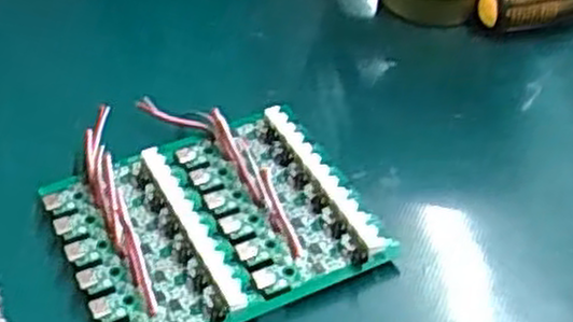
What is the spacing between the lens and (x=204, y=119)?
406 mm

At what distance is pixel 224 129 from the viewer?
1.311 ft

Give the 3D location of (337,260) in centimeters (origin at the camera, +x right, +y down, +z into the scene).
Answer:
(2.1, 4.0, 35.1)

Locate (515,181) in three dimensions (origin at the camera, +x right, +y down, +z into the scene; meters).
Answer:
(0.103, 0.009, 0.393)

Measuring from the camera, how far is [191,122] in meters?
0.41

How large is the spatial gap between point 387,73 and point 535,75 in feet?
0.24

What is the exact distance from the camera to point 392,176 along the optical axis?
0.39 m

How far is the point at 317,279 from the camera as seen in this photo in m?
0.34

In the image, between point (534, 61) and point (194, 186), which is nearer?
point (194, 186)

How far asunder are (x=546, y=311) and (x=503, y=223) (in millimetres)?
46

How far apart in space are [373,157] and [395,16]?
0.351 feet

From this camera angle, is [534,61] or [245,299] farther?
[534,61]

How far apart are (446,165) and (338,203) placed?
6.0cm

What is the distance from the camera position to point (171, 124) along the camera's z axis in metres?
0.41

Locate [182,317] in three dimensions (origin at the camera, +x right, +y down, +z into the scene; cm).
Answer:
(-4.0, 6.1, 33.2)

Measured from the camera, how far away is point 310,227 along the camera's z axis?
0.36m

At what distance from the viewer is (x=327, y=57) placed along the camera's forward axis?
1.492 feet

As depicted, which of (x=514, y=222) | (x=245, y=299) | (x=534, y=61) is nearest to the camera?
(x=245, y=299)

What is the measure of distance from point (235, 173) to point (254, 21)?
0.12 meters

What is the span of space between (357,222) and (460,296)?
0.168 feet

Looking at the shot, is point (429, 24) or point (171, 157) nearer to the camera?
point (171, 157)

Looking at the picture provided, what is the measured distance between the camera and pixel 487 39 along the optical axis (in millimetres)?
454

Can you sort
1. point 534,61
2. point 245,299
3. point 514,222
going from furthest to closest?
point 534,61 > point 514,222 > point 245,299
